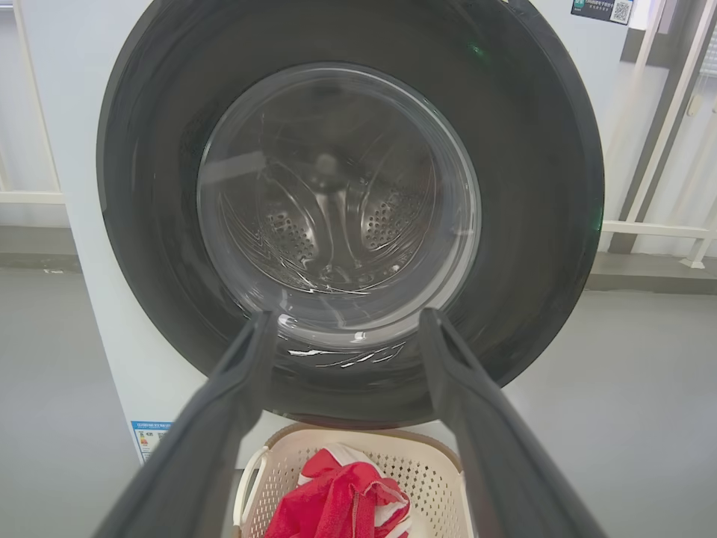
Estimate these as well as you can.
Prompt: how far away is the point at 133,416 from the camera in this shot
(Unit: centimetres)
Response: roughly 52.5 cm

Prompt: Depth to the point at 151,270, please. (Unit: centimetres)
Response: roughly 39.5 cm

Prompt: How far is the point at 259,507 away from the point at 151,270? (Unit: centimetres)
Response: roughly 32.5 cm

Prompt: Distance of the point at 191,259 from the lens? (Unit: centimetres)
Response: roughly 41.6 cm

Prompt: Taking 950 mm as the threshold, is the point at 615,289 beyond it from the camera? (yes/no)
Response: yes

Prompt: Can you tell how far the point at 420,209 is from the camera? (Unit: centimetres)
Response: roughly 43.2 cm

